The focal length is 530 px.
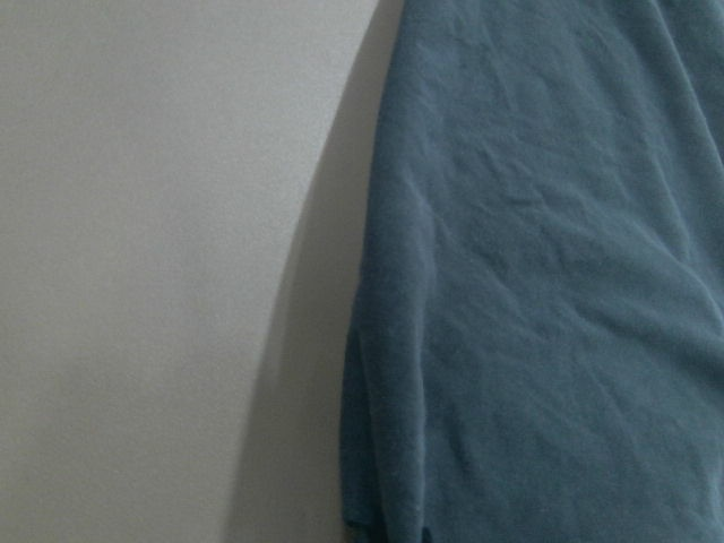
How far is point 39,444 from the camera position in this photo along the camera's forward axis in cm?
12.6

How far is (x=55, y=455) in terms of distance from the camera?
5.02 inches

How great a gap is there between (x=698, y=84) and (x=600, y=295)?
6.54 inches

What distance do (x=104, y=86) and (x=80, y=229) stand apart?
40 mm

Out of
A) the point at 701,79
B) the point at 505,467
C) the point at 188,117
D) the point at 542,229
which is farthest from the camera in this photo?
the point at 701,79

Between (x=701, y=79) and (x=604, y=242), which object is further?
(x=701, y=79)

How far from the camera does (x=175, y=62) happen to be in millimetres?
155

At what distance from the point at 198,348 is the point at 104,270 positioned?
0.032m

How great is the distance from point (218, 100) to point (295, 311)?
0.069 meters

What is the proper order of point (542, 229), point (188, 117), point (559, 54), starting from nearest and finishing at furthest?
point (188, 117)
point (542, 229)
point (559, 54)

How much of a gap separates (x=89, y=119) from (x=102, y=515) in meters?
0.103

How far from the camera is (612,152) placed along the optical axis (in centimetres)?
26.2

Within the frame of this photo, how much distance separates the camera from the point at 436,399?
7.44 inches

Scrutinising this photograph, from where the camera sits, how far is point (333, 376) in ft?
0.558

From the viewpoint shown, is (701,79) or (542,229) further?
(701,79)

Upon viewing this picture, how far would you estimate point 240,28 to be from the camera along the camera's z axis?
0.551 ft

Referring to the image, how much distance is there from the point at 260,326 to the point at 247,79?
0.257 ft

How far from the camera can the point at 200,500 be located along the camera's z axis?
14.4 centimetres

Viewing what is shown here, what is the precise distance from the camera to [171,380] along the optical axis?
0.472ft

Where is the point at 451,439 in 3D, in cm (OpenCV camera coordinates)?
(3.2, 6.0, 19.0)

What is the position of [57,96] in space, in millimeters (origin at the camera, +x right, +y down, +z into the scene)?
(-80, -47, 137)

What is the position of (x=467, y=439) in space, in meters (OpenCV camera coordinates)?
(0.039, 0.061, 0.194)

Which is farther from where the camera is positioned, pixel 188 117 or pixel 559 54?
pixel 559 54
